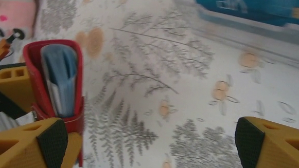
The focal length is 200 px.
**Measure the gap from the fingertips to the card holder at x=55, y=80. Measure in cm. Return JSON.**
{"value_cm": 8.7}

